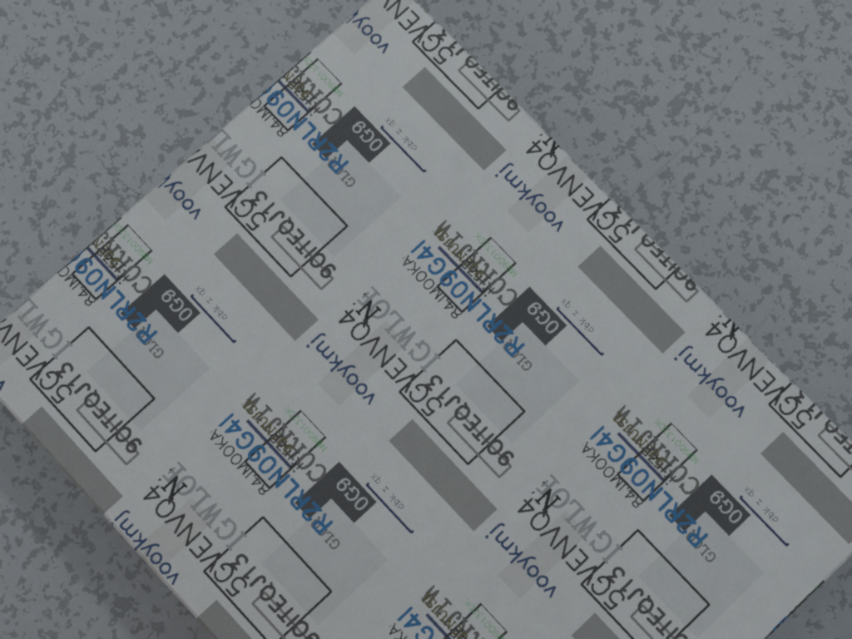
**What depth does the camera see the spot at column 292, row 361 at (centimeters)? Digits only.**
54.5

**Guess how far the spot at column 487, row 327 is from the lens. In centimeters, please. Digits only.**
54.8

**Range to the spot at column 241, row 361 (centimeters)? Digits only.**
54.5

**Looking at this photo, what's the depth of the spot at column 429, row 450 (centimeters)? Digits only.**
54.0

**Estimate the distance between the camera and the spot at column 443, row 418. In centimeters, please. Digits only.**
54.2

